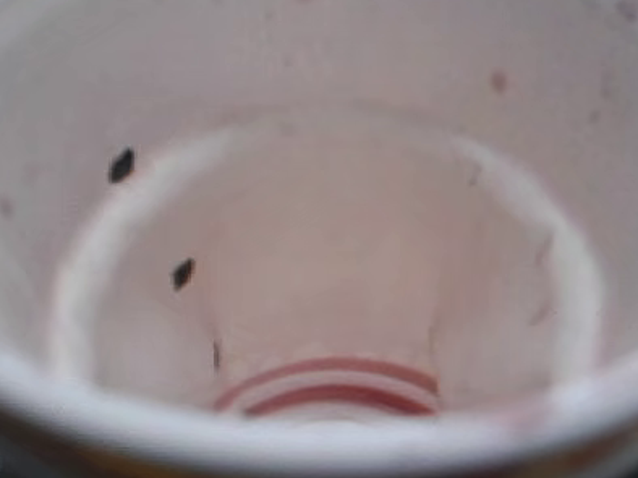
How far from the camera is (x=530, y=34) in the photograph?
0.284 feet

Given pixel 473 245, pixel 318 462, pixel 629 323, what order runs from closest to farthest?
1. pixel 318 462
2. pixel 629 323
3. pixel 473 245

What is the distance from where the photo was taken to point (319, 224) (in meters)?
0.109

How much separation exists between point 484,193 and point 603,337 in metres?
0.023

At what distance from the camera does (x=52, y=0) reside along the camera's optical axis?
0.079m

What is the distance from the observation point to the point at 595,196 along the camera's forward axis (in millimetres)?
85

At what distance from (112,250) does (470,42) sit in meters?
0.048

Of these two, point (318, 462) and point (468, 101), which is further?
point (468, 101)

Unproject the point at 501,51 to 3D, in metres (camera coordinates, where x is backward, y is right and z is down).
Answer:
(-0.089, 0.021, -0.021)

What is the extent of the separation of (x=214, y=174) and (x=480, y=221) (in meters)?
0.034

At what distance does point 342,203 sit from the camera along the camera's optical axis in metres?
0.107

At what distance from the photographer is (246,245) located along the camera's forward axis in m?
0.109

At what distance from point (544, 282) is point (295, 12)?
0.043 metres

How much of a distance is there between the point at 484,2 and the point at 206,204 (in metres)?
0.042

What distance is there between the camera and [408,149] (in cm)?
10.1

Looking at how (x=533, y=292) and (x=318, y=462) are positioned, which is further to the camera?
(x=533, y=292)

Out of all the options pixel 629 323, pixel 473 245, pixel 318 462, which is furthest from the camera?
pixel 473 245

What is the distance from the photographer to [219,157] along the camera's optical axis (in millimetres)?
100

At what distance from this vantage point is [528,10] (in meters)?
0.085

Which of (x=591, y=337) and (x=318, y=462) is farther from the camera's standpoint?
(x=591, y=337)

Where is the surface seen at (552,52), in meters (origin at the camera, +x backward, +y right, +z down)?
(-0.085, 0.025, -0.020)

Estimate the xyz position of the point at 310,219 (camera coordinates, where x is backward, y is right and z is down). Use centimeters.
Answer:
(-10.9, -0.1, -0.3)

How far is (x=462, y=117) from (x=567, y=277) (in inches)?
0.91
